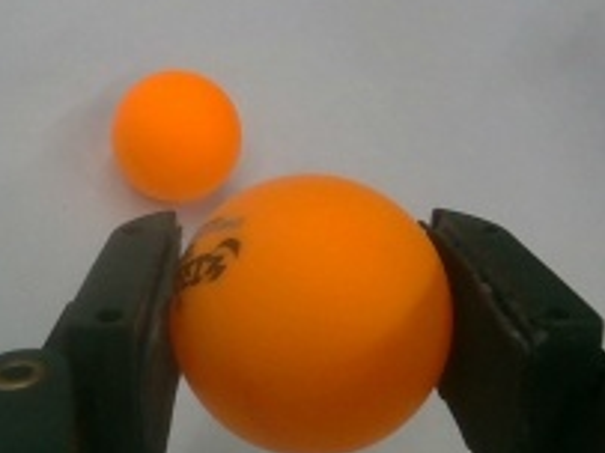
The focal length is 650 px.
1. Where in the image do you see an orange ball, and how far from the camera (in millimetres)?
(305, 314), 68 millimeters
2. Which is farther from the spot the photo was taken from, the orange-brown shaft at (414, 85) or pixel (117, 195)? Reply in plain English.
I can't see the orange-brown shaft here.
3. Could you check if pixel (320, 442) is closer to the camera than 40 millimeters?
nope
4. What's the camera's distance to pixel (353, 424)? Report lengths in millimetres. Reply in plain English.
Close to 75 millimeters.
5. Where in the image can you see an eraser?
This image doesn't seem to have an eraser in it.
